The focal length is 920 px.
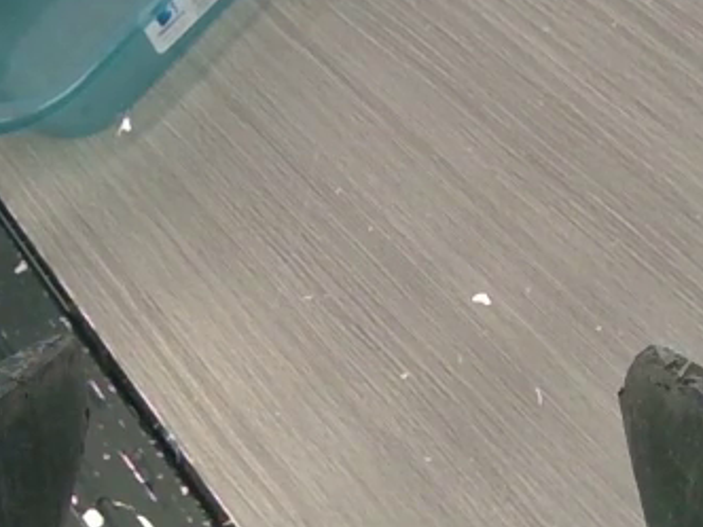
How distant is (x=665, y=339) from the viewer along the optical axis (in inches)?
19.62

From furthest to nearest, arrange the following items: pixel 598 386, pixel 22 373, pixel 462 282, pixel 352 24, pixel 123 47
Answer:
pixel 352 24
pixel 123 47
pixel 462 282
pixel 598 386
pixel 22 373

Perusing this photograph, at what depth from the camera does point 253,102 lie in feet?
2.030

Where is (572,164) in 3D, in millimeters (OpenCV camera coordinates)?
(133, -60, 547)

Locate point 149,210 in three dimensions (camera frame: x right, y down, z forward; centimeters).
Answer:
(-13.3, -3.5, 61.0)

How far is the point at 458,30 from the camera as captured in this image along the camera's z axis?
1.962ft

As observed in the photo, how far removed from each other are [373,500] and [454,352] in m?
0.094

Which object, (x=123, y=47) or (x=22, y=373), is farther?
(x=123, y=47)

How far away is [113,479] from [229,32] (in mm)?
310

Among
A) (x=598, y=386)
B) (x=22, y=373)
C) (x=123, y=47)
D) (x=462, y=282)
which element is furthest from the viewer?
(x=123, y=47)

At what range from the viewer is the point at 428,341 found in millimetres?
532

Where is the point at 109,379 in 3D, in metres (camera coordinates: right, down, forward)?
(-0.151, 0.073, 0.577)

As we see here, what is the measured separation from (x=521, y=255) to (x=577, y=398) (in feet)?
0.295

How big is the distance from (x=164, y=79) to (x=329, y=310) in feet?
0.708

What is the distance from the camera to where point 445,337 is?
0.530 meters

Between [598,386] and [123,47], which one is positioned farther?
[123,47]

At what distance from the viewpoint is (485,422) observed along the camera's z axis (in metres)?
0.508

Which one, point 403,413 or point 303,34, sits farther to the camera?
point 303,34

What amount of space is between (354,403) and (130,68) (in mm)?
263

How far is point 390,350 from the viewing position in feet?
1.758

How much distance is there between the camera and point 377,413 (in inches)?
20.68

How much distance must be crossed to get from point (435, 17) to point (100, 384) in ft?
1.051

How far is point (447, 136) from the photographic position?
1.882 feet
